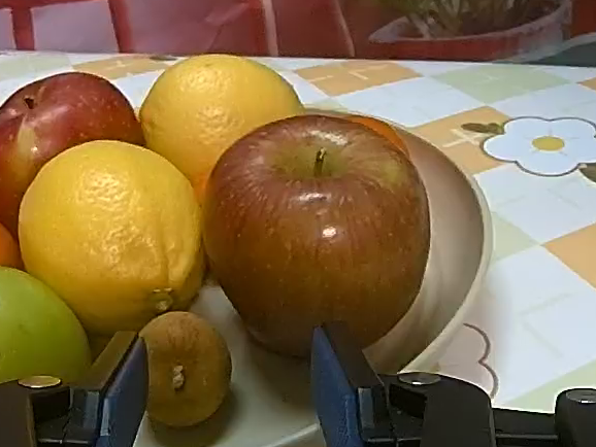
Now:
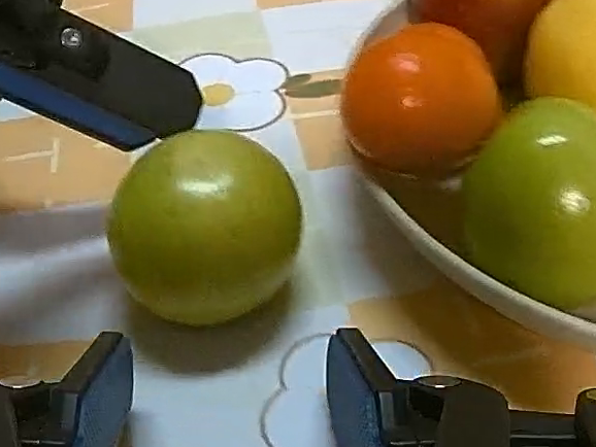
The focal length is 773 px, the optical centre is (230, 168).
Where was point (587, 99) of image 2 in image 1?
[40, 263]
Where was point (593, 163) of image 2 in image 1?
out of view
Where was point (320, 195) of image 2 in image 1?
out of view
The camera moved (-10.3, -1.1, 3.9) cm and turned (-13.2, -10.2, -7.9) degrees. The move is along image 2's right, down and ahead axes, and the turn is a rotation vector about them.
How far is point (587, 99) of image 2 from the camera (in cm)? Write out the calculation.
Match in image 1: (40, 263)
Lens distortion: too large to triangulate
Depth ≈ 17.6 cm
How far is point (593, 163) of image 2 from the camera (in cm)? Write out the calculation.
Match in image 1: out of view, so can't triangulate
Depth ≈ 15.1 cm
